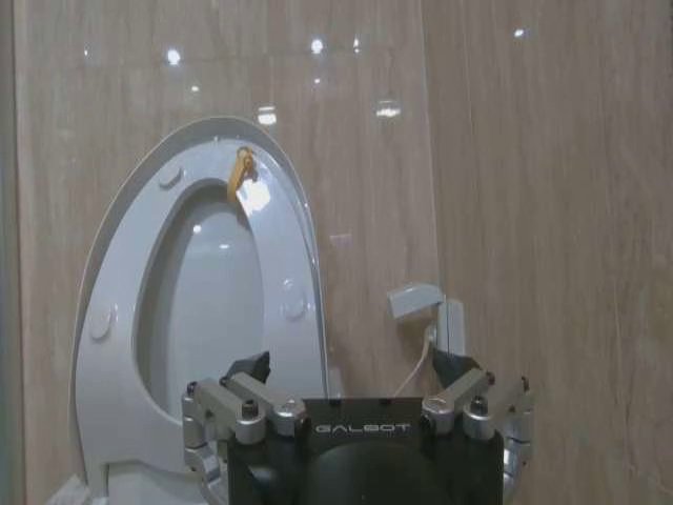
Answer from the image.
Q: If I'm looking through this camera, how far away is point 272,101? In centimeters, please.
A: 86.5 cm.
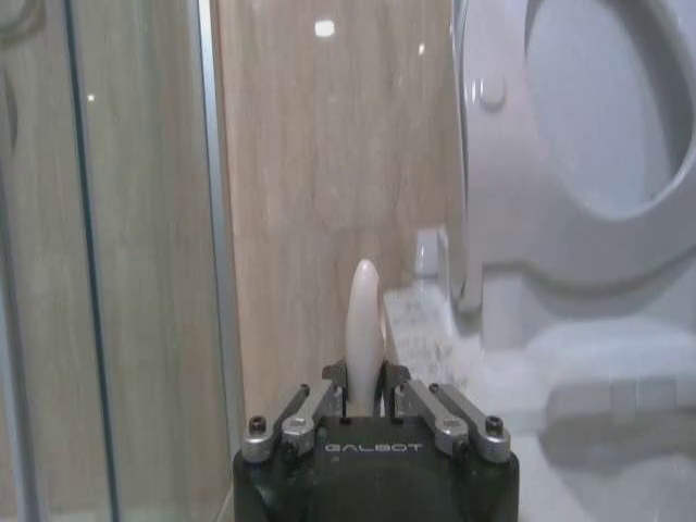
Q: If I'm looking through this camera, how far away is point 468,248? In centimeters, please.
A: 43.5 cm.
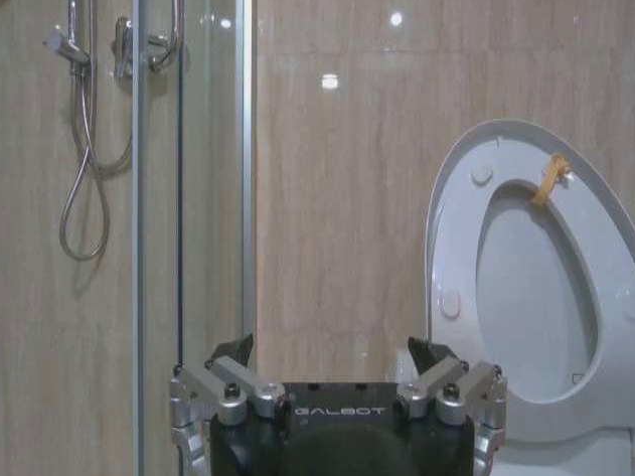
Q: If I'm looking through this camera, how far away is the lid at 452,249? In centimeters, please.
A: 59.3 cm.
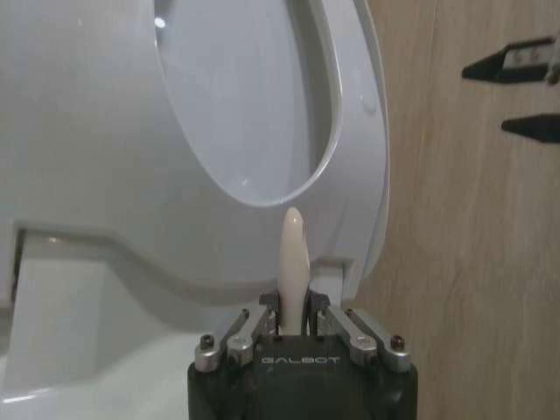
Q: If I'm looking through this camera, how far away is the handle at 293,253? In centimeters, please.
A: 18.7 cm.
